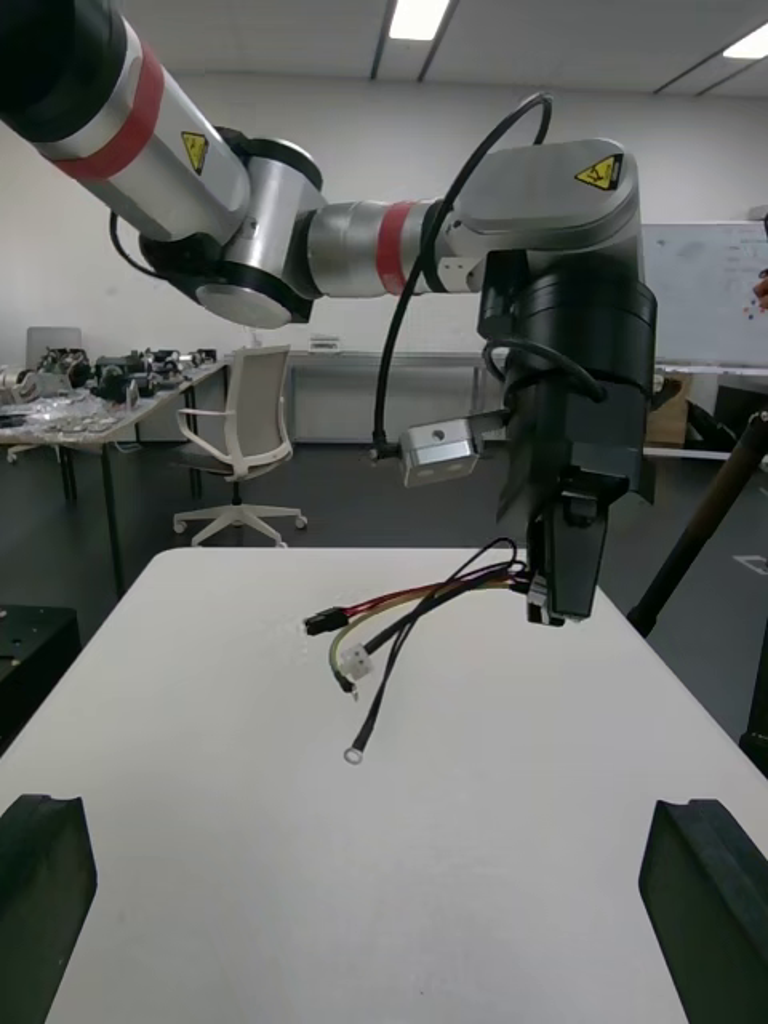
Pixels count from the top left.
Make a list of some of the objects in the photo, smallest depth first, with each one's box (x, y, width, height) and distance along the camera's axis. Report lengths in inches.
black tripod: [627, 410, 141, 368]; 43.0 in
white office chair: [174, 346, 133, 201]; 121.6 in
whiteboard: [643, 222, 125, 146]; 164.7 in

